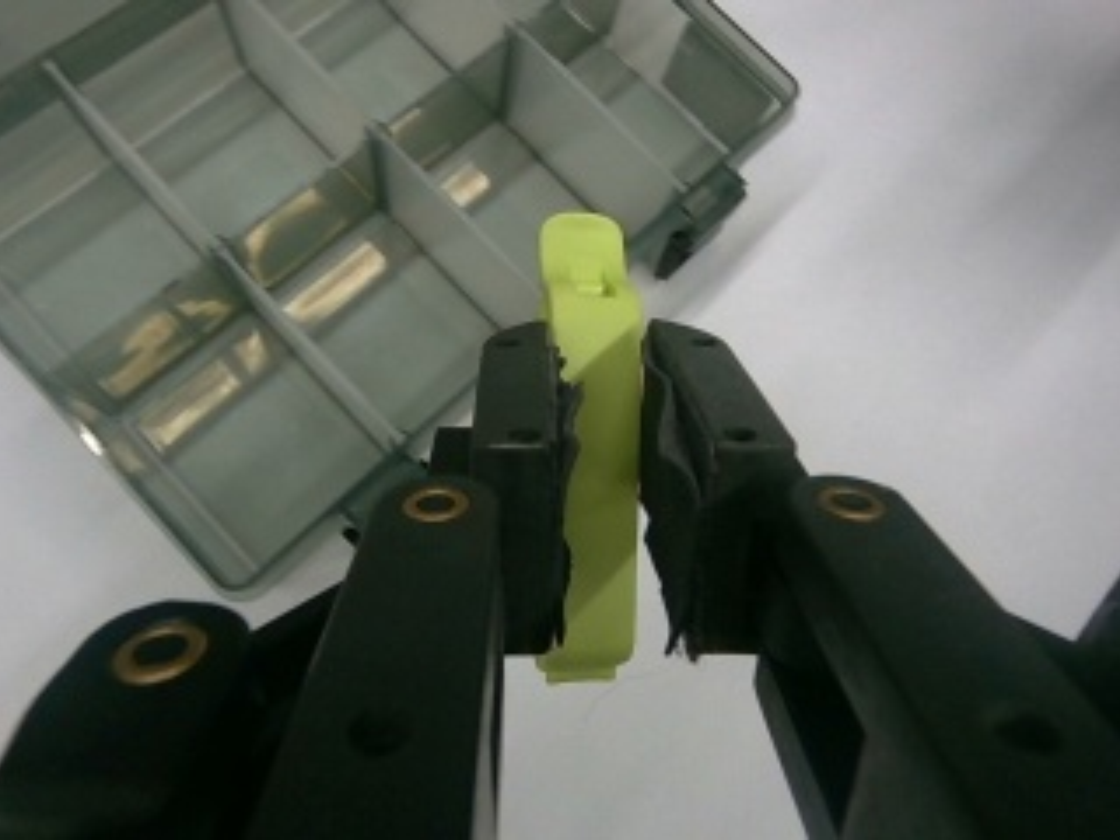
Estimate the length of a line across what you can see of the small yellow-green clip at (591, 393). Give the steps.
True size ≈ 6.1 cm
Endpoints: (591, 215), (591, 677)
Size in pixels = 677 - 215 = 462 px
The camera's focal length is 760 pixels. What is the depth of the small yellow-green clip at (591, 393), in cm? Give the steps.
Depth = focal length × true size / size in pixels = 760 × 6.1 / 462 = 10.0 cm
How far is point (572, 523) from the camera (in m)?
0.097
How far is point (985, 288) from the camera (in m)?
0.252
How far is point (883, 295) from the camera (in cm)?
24.6
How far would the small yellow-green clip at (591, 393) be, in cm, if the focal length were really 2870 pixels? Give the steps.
Depth = focal length × true size / size in pixels = 2870 × 6.1 / 462 = 37.9 cm
